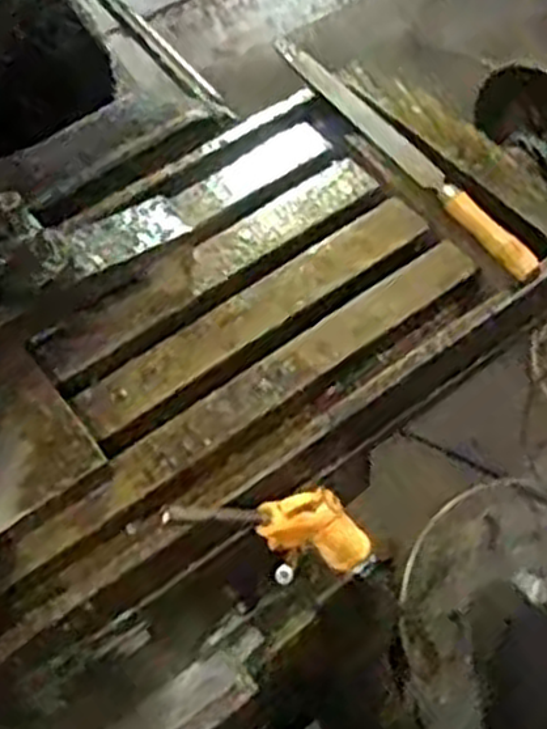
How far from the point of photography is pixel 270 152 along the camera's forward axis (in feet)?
2.21

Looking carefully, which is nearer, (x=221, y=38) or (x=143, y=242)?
(x=143, y=242)

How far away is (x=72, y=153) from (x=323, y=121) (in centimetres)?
18.2

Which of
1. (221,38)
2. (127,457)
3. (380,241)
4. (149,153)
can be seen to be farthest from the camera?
(221,38)

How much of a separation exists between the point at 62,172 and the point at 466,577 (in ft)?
2.69

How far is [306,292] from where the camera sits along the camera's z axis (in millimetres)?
590

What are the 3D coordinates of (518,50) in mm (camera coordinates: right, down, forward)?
(543, -696, 2071)

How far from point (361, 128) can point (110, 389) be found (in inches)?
10.56

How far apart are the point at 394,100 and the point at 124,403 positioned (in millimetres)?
308

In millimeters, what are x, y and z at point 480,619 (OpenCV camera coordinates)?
(236, 288, 1104)

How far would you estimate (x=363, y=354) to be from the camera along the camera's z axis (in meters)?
0.57

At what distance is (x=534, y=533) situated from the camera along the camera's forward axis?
4.455 ft

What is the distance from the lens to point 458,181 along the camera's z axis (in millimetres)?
632

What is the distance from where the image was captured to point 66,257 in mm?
551

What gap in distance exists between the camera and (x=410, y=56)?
2102 millimetres

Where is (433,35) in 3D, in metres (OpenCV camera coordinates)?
(0.356, -0.730, 2.081)

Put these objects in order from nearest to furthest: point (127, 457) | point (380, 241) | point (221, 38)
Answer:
point (127, 457)
point (380, 241)
point (221, 38)

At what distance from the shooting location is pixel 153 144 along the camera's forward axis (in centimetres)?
66.8

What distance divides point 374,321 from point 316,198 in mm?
112

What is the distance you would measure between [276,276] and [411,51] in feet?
5.47

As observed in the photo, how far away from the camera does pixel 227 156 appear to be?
0.67 m

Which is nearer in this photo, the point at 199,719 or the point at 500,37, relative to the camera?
the point at 199,719

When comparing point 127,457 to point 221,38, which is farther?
point 221,38
